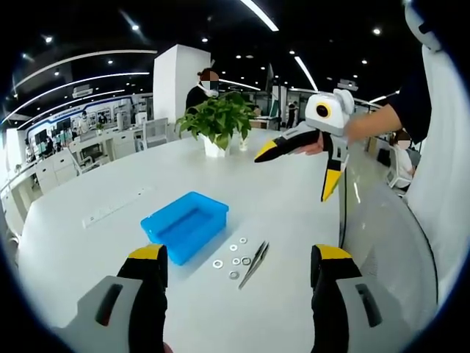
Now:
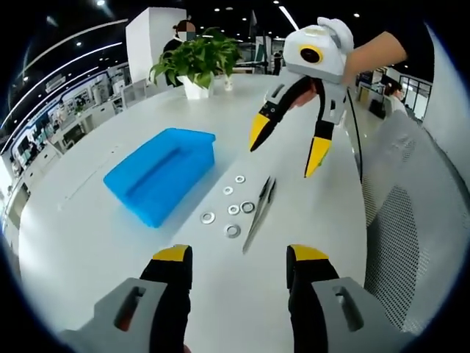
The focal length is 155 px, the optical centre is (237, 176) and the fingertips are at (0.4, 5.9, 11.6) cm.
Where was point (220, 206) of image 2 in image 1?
[227, 257]
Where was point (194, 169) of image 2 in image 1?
[211, 230]
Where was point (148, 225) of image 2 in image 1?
[174, 262]
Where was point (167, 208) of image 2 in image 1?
[189, 253]
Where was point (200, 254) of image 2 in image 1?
[210, 286]
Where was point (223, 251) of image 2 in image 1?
[226, 288]
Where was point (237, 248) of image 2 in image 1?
[235, 286]
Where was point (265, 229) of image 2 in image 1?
[256, 276]
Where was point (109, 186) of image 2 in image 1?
[144, 228]
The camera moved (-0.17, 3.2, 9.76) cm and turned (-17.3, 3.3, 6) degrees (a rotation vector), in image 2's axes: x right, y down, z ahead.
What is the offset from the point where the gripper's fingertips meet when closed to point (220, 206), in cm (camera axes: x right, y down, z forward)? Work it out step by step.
Same point in image 1: (227, 257)
Lens distortion: small
Corrected for the turn = (227, 257) rotated by (17.3, -3.3, -6) degrees = (225, 205)
Parallax in x = 225 - 220 = 5 px, too small to triangulate
Estimated depth ≈ 20.2 cm
Right of the camera = (x - centre x) × depth / focal length = (220 - 237) × 20.2 / 155 = -2.2 cm
Down from the camera = (y - centre y) × depth / focal length = (206 - 176) × 20.2 / 155 = 3.9 cm
Offset = (right, down, depth) - fingertips = (-2.2, 3.9, 20.2) - (0.4, 5.9, 11.6) = (-2.6, -2.0, 8.6) cm
Between the fingers? no
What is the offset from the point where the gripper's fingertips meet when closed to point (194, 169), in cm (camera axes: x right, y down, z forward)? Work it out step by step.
Same point in image 1: (211, 230)
Lens distortion: too large to triangulate
Estimated depth ≈ 22.3 cm
Right of the camera = (x - centre x) × depth / focal length = (194 - 237) × 22.3 / 155 = -6.2 cm
Down from the camera = (y - centre y) × depth / focal length = (169 - 176) × 22.3 / 155 = -1.0 cm
Offset = (right, down, depth) - fingertips = (-6.2, -1.0, 22.3) - (0.4, 5.9, 11.6) = (-6.6, -6.9, 10.7) cm
Between the fingers? no
